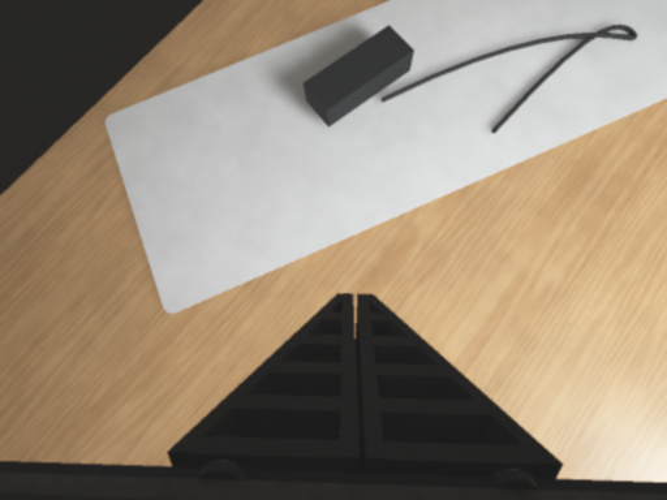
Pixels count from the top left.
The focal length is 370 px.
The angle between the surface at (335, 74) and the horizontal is 0°.
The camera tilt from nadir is 14°.
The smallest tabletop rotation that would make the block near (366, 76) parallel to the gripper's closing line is 38°.
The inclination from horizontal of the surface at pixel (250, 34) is 0°.
